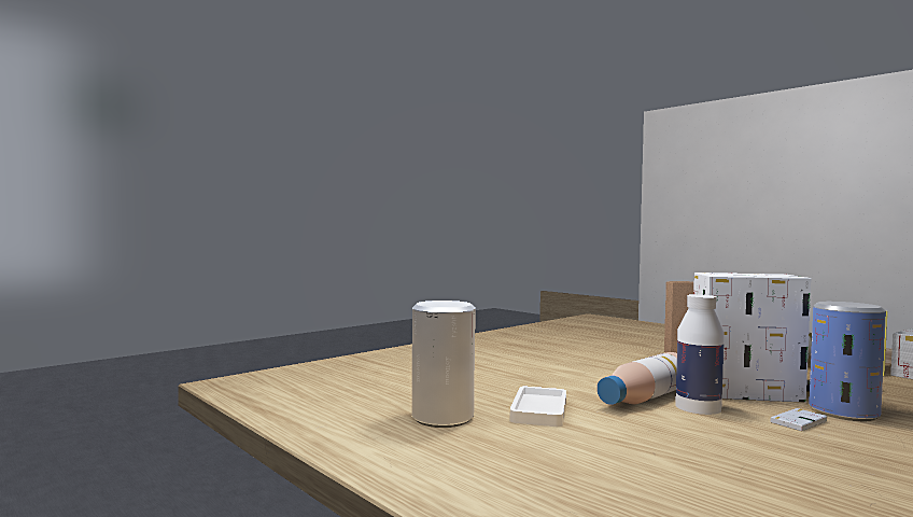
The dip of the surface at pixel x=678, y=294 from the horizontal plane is 90 deg.
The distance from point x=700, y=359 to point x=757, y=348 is 105 mm.
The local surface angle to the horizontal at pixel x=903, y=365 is 90 deg.
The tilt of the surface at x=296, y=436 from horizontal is 0 deg.
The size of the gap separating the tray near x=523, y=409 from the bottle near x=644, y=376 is 35 mm.
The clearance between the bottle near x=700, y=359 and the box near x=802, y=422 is 49 mm.
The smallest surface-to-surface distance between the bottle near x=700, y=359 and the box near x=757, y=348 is 20 mm.
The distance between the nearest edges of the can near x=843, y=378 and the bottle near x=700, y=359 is 101 mm.
